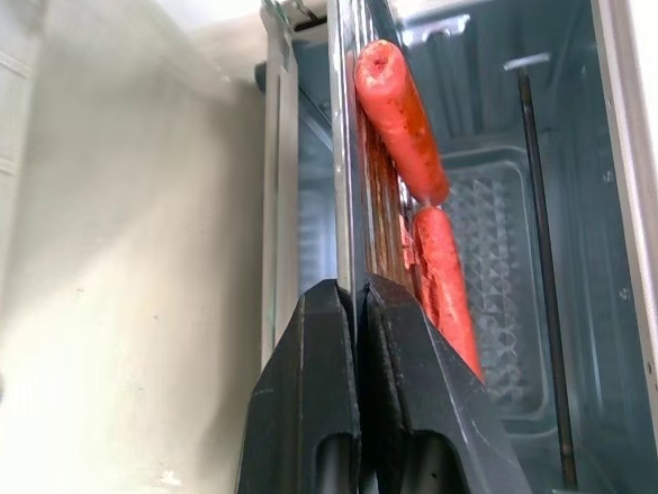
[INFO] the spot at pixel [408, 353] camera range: 66 mm
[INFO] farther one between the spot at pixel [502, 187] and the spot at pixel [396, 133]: the spot at pixel [502, 187]
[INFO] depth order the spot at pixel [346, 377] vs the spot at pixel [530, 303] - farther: the spot at pixel [530, 303]
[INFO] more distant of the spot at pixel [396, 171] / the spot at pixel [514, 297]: the spot at pixel [514, 297]
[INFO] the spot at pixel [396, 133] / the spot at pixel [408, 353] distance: 79 mm
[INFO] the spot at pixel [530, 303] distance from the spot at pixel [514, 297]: 11 mm
